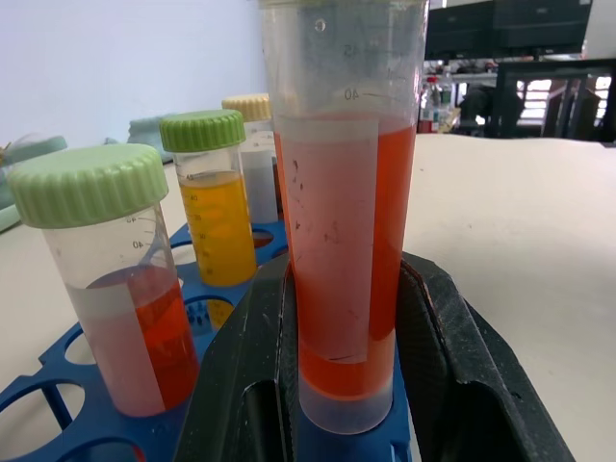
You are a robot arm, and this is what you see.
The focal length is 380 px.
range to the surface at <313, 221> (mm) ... 75
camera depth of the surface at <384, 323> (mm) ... 87
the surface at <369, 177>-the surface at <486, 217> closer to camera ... surface at <369, 177>
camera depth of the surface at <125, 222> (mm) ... 91
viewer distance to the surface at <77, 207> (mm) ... 83
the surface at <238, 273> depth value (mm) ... 176
